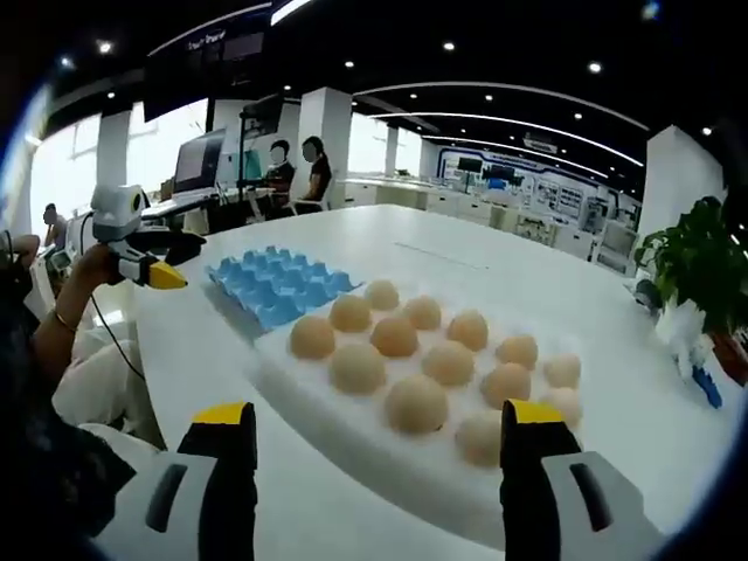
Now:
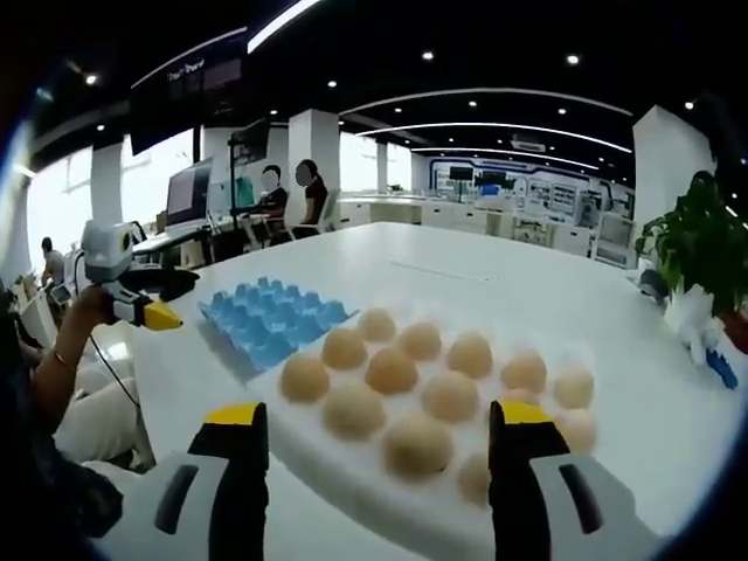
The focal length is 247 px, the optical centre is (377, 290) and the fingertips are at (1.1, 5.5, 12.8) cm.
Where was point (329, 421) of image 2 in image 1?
[333, 377]
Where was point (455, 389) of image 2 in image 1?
[453, 359]
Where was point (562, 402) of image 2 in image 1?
[552, 382]
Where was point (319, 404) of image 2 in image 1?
[325, 362]
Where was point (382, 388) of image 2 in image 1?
[385, 352]
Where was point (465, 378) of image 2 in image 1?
[463, 350]
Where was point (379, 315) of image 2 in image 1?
[385, 287]
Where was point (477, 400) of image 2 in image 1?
[473, 370]
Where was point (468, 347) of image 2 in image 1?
[466, 324]
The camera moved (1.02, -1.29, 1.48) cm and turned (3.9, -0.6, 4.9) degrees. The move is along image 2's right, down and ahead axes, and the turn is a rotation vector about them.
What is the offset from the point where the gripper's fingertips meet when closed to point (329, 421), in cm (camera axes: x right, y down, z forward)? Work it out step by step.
In image 1: (333, 377)
Lens distortion: too large to triangulate
Estimated depth ≈ 15.3 cm
Right of the camera ≈ -3.4 cm
Down from the camera ≈ 9.1 cm
Offset = (right, down, depth) - fingertips = (-3.4, 9.1, 15.3) - (1.1, 5.5, 12.8) = (-4.5, 3.6, 2.5) cm
If I closed now, would that point be between the fingertips? no
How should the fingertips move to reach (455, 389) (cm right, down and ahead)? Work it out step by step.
In image 1: (453, 359)
Lens distortion: too large to triangulate
Estimated depth ≈ 16.6 cm
Right of the camera ≈ 5.7 cm
Down from the camera ≈ 7.3 cm
Offset = (right, down, depth) - fingertips = (5.7, 7.3, 16.6) - (1.1, 5.5, 12.8) = (4.6, 1.8, 3.8) cm
If I closed now, would that point be between the fingertips? no
